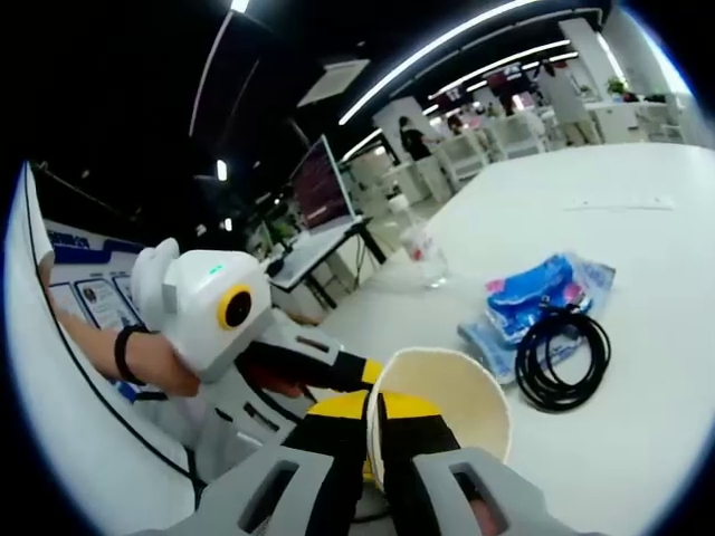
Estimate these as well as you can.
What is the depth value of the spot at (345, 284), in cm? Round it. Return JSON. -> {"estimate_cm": 205}
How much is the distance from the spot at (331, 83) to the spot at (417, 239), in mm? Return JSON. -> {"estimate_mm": 3281}
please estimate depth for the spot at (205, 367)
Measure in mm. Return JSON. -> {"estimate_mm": 109}
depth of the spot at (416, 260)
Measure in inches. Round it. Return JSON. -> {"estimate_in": 16}
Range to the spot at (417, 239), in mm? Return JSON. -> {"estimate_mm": 389}
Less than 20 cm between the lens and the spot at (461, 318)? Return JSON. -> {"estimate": false}
